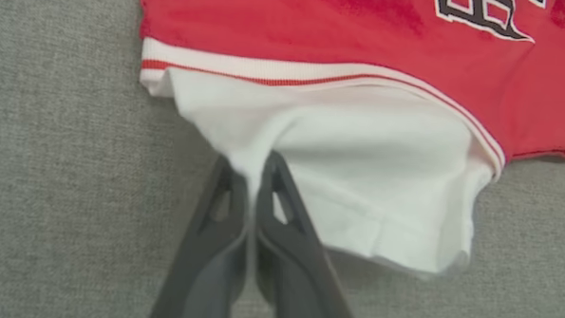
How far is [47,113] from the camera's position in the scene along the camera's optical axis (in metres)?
0.14

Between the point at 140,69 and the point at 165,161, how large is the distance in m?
0.04

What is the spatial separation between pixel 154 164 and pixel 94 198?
23mm

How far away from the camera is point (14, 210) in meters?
0.13

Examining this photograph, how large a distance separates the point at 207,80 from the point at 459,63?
0.14 metres

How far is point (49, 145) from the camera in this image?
0.14 metres

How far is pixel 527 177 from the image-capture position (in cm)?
25.2

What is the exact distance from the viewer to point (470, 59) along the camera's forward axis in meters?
0.24

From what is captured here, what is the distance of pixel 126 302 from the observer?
5.57 inches

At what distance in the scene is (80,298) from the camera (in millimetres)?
135

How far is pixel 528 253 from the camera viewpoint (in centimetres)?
23.5

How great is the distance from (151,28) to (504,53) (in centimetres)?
19.1

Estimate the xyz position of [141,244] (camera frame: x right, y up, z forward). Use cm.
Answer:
(-4.6, -2.8, 14.8)

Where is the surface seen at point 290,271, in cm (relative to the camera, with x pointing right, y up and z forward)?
(0.1, -1.8, 7.6)

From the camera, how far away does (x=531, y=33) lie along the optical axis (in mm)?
280

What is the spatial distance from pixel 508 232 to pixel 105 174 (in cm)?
18.9

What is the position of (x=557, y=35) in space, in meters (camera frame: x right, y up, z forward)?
(0.183, 0.083, 0.319)
